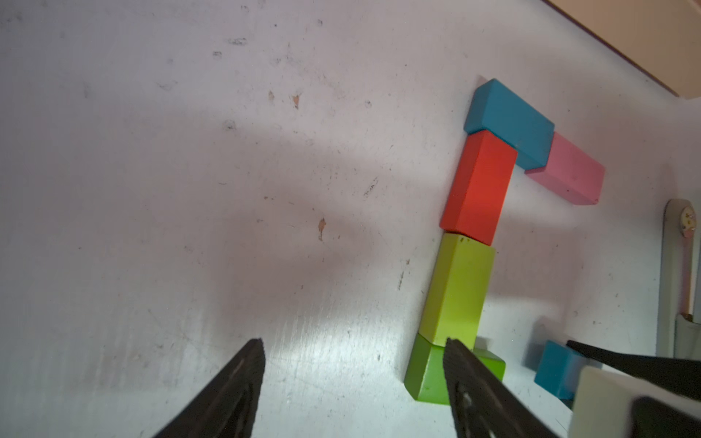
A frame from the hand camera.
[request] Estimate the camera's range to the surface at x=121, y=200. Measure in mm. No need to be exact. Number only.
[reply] 102
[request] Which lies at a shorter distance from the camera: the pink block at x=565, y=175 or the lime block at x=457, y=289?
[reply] lime block
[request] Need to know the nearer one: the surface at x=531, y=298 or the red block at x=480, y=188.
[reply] red block at x=480, y=188
